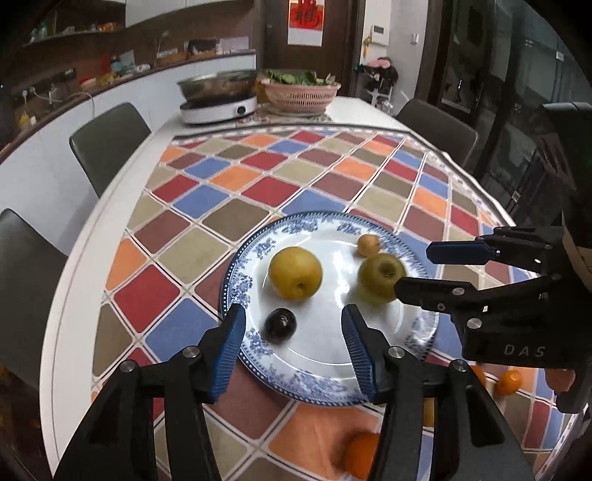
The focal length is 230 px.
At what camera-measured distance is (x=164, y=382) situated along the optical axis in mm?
63

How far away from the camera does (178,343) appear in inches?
7.10

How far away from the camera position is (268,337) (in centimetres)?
18.1

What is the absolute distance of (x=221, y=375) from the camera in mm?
75

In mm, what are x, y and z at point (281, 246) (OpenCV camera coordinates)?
(-14, -6, 252)

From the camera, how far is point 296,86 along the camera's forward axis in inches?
19.12

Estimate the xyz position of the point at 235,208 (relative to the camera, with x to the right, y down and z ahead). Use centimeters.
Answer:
(-8.1, -5.9, 30.3)

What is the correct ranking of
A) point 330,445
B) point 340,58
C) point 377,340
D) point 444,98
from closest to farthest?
point 377,340, point 330,445, point 444,98, point 340,58

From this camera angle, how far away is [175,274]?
0.23m

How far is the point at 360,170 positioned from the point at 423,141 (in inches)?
15.55

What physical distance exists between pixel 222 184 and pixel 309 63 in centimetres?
213.0

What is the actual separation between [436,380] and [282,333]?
13.0 centimetres

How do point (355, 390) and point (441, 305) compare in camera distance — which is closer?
point (441, 305)

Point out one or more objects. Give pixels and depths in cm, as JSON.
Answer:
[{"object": "dark plum", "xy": [280, 326], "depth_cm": 17.5}, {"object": "blue-and-white plate", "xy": [237, 274], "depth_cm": 21.9}]

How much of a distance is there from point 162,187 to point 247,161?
0.16 meters

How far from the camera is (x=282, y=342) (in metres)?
0.18

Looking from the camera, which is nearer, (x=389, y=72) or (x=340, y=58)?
(x=389, y=72)

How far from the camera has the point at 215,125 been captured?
0.55m
